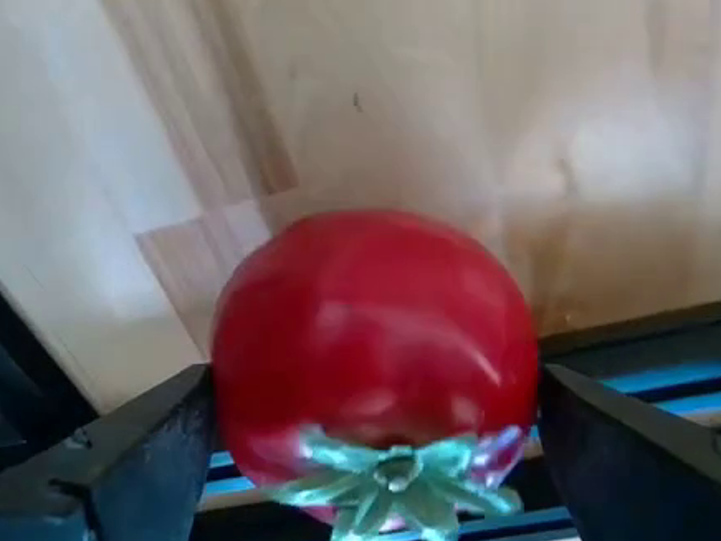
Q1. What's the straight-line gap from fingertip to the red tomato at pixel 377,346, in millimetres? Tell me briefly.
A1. Measured at the fingertips, my distance to the red tomato at pixel 377,346 is 25mm.

